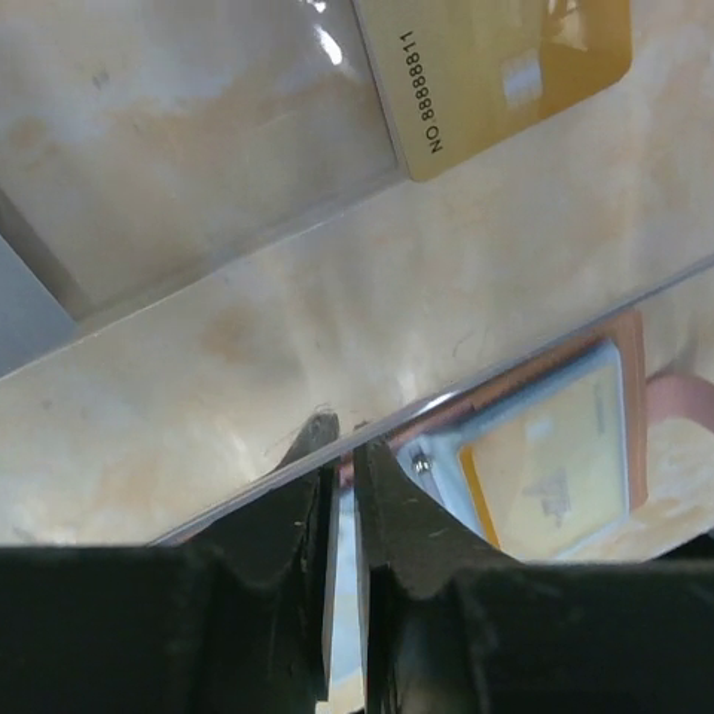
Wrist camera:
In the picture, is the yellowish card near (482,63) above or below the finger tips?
Above.
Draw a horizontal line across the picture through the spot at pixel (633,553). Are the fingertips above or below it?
Above.
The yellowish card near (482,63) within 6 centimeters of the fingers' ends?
No.
